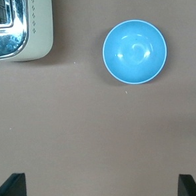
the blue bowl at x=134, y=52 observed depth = 58 cm
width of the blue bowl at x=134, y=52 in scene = 14 cm
